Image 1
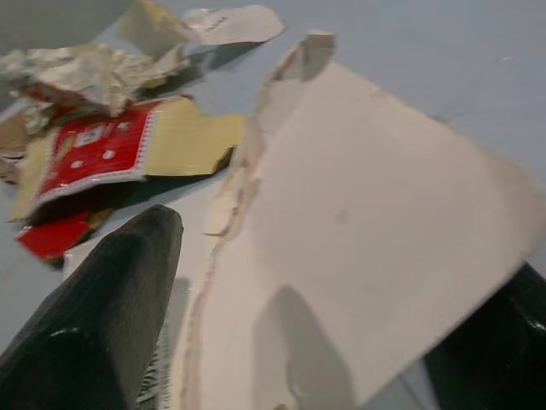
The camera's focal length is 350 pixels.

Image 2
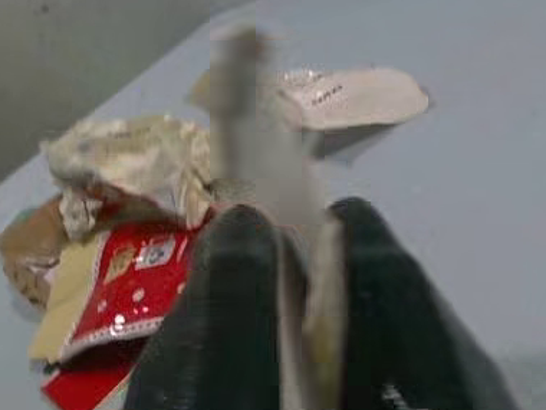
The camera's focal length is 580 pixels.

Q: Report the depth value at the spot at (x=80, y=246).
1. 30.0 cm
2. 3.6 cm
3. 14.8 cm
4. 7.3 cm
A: 1
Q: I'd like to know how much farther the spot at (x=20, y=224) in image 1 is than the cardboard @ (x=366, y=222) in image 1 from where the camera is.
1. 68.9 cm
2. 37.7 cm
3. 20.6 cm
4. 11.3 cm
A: 4
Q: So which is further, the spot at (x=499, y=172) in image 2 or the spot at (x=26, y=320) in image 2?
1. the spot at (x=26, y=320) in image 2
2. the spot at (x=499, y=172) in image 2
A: 1
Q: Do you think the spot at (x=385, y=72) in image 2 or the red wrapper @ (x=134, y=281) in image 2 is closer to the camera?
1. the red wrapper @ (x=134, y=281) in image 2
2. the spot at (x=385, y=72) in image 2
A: 1
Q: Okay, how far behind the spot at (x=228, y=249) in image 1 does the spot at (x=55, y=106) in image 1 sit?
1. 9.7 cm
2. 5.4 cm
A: 1
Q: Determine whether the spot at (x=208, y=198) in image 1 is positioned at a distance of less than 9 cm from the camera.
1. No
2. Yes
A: 1
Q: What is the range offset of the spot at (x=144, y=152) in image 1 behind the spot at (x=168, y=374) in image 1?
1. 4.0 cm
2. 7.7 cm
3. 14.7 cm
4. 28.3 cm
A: 2
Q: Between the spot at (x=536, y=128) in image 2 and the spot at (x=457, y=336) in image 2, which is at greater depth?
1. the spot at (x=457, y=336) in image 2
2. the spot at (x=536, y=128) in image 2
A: 2
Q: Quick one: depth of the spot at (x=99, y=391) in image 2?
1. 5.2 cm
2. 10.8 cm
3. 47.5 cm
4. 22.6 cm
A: 4
